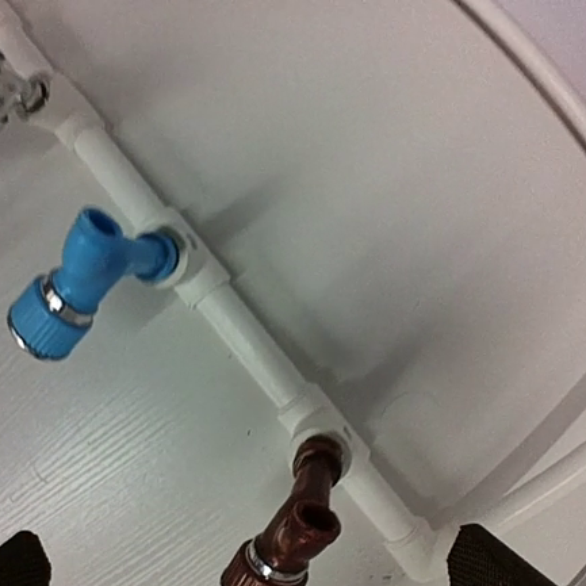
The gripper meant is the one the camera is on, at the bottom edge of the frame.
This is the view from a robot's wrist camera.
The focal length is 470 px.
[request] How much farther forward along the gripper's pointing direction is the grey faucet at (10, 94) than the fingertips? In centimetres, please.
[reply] The grey faucet at (10, 94) is 22.4cm ahead.
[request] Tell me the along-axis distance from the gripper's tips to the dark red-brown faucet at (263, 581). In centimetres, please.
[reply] Estimated 5.7cm.
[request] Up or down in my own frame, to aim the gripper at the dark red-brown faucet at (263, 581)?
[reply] In the gripper frame, the vertical direction toward the dark red-brown faucet at (263, 581) is down.
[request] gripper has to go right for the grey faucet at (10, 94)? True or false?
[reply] false
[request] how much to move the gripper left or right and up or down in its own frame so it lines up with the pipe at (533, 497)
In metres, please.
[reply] Aligning the claw with the pipe at (533, 497) in the gripper's frame takes 0.185m to the right and 0.125m down.
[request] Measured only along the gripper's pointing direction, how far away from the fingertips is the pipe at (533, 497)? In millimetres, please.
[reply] Close to 114mm.
